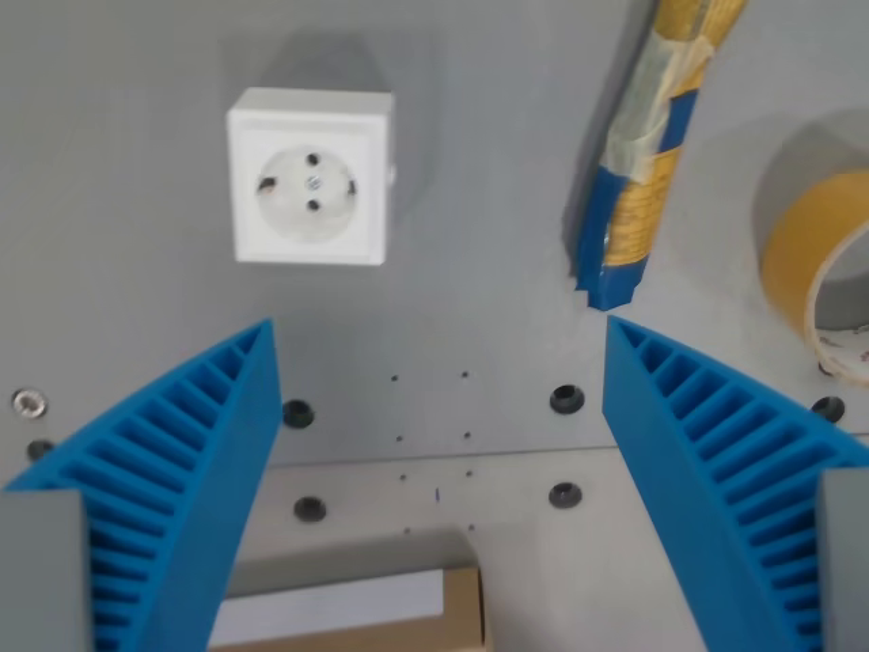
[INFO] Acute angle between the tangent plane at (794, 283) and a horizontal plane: 89°
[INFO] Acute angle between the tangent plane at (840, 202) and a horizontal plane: 88°
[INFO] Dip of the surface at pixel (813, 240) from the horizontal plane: 90°
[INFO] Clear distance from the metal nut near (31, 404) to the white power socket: 15.5 centimeters
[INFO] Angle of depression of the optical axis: 65°
